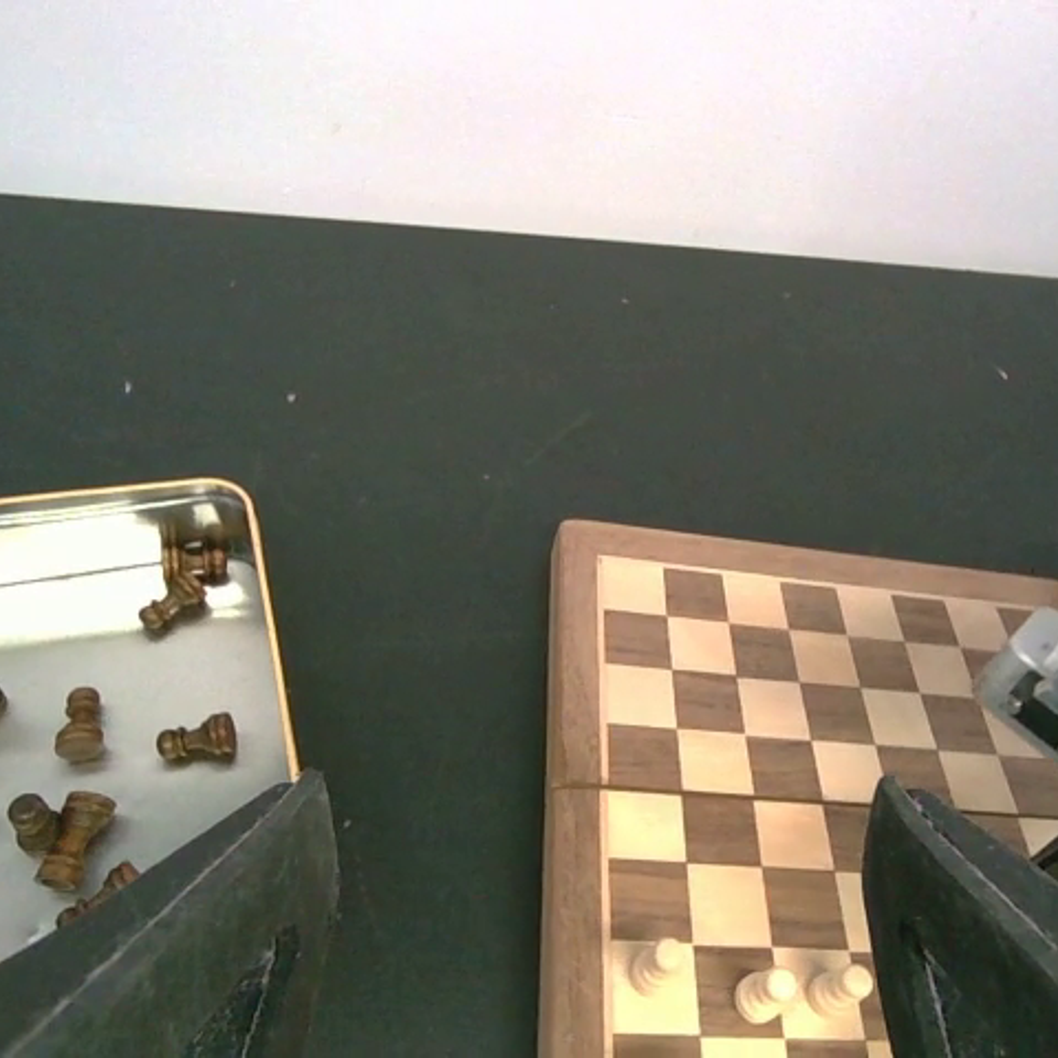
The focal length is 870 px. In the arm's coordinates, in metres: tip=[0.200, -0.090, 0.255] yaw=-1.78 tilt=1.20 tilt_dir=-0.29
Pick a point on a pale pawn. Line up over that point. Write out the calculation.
Pale pawn: pixel (763, 992)
Spot straight below the gripper: below the picture
Gap right in the picture ~ 0.100 m
Gap up in the picture ~ 0.042 m
Picture right, in the arm's axes = (cos(yaw), sin(yaw)) = (cos(-1.78), sin(-1.78)) = (-0.208, -0.978)
Picture up, in the arm's axes = (-sin(yaw), cos(yaw)) = (0.978, -0.208)
Move = gap right * picture right + gap up * picture up = 0.100 * (-0.208, -0.978) + 0.042 * (0.978, -0.208) = (0.020, -0.107) m
New position = tip + move = (0.200, -0.090) + (0.020, -0.107) = (0.220, -0.197) m
Length of the move = sqrt(0.020**2 + (-0.107)**2) = 0.109 m
Lined up already (within 0.02 m)? 0.109 >= 0.02, so no
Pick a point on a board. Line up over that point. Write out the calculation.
Board: pixel (739, 684)
Spot straight below the gripper: below the picture
Gap right in the picture ~ 0.110 m
Gap up in the picture ~ 0.176 m
Picture right, in the arm's axes = (cos(yaw), sin(yaw)) = (cos(-1.78), sin(-1.78)) = (-0.208, -0.978)
Picture up, in the arm's axes = (-sin(yaw), cos(yaw)) = (0.978, -0.208)
Move = gap right * picture right + gap up * picture up = 0.110 * (-0.208, -0.978) + 0.176 * (0.978, -0.208) = (0.149, -0.144) m
New position = tip + move = (0.200, -0.090) + (0.149, -0.144) = (0.349, -0.234) m
Length of the move = sqrt(0.149**2 + (-0.144)**2) = 0.207 m
Lined up already (within 0.02 m)? 0.207 >= 0.02, so no
